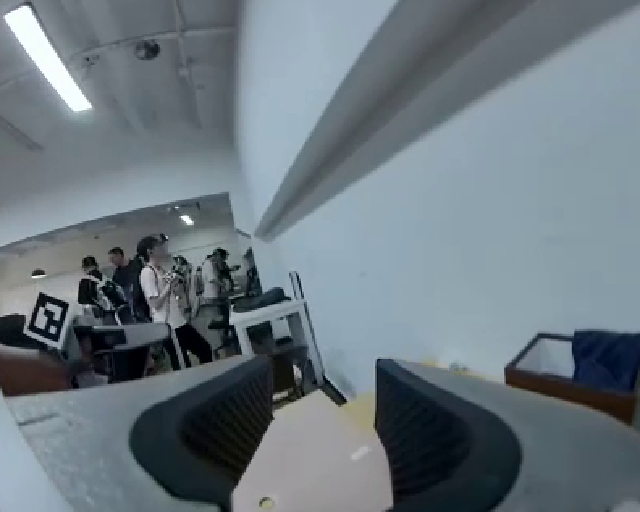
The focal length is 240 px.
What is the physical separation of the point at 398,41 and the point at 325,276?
1152 millimetres

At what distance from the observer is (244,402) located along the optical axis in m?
0.078

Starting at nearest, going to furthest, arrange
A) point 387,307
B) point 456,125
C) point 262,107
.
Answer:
point 456,125
point 387,307
point 262,107

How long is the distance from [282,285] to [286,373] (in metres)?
1.407

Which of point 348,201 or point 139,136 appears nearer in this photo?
point 348,201

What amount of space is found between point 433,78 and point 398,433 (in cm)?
62.3

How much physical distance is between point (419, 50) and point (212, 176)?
3.085m

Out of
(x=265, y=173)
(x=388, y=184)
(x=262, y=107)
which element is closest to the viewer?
(x=388, y=184)

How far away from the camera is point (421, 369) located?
0.271 ft

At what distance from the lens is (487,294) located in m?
0.464

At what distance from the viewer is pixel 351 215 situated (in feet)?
3.097

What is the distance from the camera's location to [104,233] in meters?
4.273

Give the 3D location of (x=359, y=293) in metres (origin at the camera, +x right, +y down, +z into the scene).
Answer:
(0.169, 0.161, 1.036)

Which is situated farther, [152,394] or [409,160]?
[409,160]

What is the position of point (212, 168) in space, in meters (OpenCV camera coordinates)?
(-1.419, -1.130, 2.955)

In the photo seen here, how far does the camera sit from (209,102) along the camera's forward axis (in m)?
2.435

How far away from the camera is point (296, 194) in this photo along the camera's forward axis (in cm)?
146.2

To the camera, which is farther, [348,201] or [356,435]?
[348,201]

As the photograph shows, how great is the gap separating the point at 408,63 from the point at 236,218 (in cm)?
292.2

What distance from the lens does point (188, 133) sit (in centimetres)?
283.9

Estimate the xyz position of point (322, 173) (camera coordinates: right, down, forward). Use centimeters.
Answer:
(1.0, -38.6, 110.3)

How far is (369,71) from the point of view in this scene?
17.88 inches

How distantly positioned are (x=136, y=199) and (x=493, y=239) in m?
3.480
